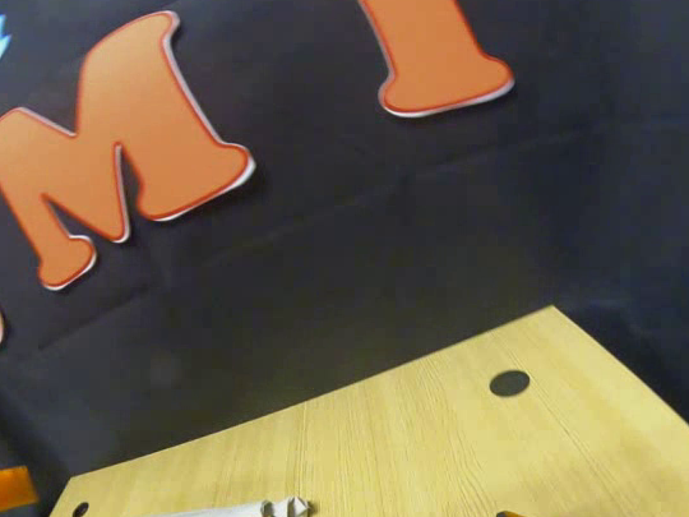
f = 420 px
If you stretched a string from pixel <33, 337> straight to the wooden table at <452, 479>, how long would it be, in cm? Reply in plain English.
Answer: Roughly 66.3 cm.
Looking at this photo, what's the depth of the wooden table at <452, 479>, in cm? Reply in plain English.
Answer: Its depth is about 33.8 cm.
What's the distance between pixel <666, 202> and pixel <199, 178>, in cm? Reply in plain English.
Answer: Close to 59.1 cm.
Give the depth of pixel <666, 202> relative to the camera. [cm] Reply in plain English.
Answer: 42.7 cm.
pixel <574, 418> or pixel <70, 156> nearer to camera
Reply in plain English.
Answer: That would be pixel <574, 418>.
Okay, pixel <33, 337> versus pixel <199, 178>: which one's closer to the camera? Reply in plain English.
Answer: Pixel <199, 178> is the nearer one.
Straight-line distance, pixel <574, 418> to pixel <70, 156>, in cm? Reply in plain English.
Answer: roughly 68.2 cm
